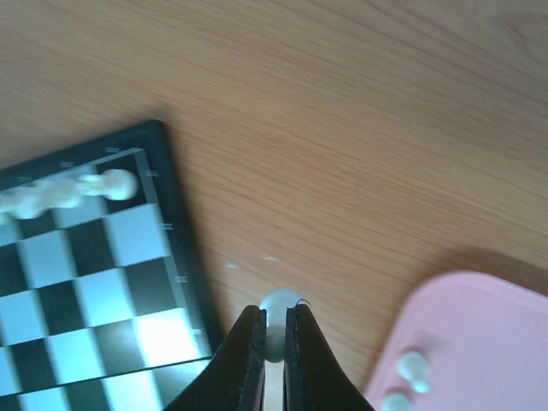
**Question:** Checking: how far is pixel [384, 82] from my camera right now? A rough figure will do.
**Answer:** Around 18 centimeters.

**Question:** Order pixel [138, 101] and pixel [471, 27] by distance to the camera: which is closest?
**Answer:** It looks like pixel [471, 27] is nearer.

**Question:** the depth at pixel [115, 96]? A rough figure will do.
**Answer:** 21 centimeters.

**Question:** Estimate depth: pixel [401, 219]. A rough figure will do.
**Answer:** It's 19 centimeters away.

**Question:** Can you tell how far pixel [488, 320] is from the camera? A rough figure will do.
**Answer:** I'd estimate 18 centimeters.

**Question:** What's the camera depth reading for pixel [449, 98]? A rough figure will do.
**Answer:** It's about 18 centimeters away.

